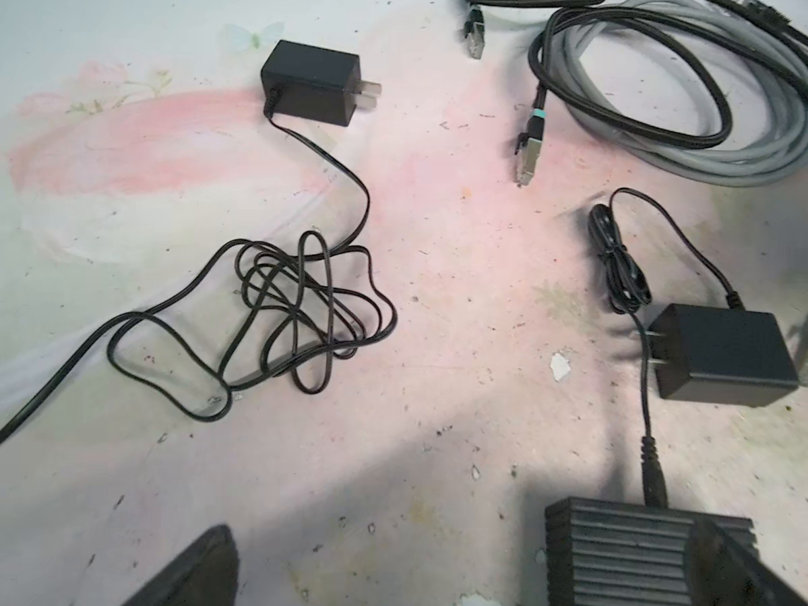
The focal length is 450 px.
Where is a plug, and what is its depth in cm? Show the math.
Position in the image: (315, 85)
Edge pixels: (261, 74), (380, 94)
Size in pixels = √((380 − 261)² + (94 − 74)²) = 121 px
Physical size ≈ 7.0 cm
Distance = focal length × physical size ÷ size in pixels = 450 × 7.0 ÷ 121 = 26.0 cm
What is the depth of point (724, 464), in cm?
19.5
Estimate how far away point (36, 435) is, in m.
0.173
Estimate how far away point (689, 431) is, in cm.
20.1
